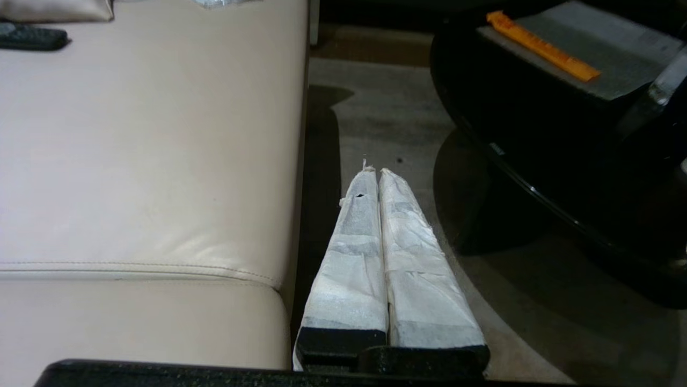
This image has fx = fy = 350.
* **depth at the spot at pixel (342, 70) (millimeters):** 1400
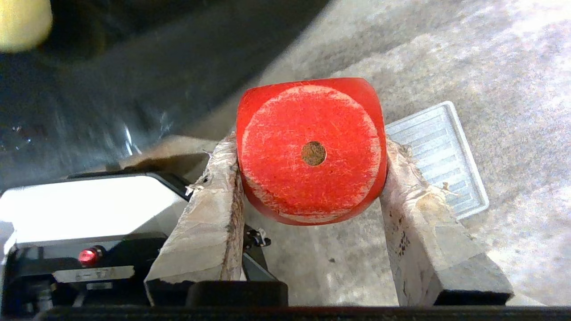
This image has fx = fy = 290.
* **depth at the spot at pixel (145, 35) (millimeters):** 244
